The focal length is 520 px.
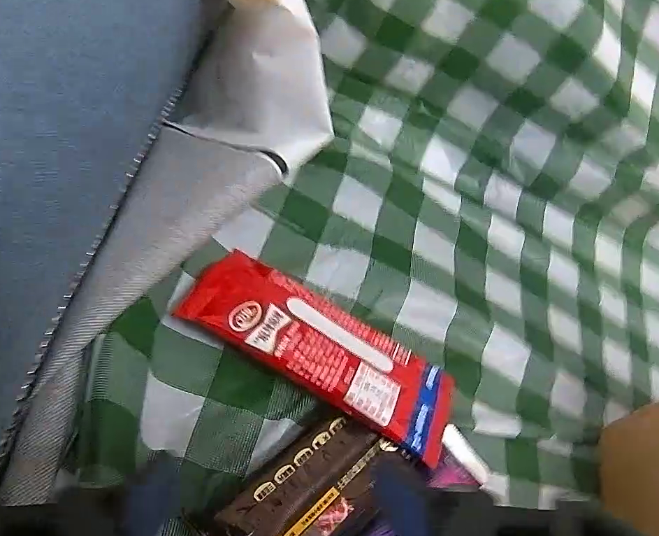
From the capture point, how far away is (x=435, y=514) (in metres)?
0.09

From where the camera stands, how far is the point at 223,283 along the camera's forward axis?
250 mm

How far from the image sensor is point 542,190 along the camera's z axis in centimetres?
43.2

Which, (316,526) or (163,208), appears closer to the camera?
(316,526)

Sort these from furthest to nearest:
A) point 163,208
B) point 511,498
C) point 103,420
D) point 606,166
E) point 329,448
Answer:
point 606,166 > point 511,498 > point 163,208 > point 329,448 > point 103,420

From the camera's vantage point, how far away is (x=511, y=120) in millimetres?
405

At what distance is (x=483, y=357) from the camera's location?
0.31m

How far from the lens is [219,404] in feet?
0.73

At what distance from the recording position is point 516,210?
1.403 feet

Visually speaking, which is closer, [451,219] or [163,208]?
[163,208]

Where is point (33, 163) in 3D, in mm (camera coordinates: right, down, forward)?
(-81, -32, 126)

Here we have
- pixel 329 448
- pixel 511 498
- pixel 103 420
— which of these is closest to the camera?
pixel 103 420

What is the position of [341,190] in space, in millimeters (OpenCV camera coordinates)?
(8, -50, 333)

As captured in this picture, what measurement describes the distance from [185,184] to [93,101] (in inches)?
3.66

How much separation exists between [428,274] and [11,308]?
9.74 inches

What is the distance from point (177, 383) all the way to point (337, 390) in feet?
0.23

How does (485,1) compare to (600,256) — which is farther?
(600,256)

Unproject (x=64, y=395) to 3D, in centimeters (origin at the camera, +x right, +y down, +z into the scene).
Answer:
(-10.3, 4.8, 18.0)

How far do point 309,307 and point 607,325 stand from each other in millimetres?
283

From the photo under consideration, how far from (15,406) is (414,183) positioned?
0.992 feet

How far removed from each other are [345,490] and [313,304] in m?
0.09

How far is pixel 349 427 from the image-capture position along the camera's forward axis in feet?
0.74

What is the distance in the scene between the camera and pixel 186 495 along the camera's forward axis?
0.624 ft
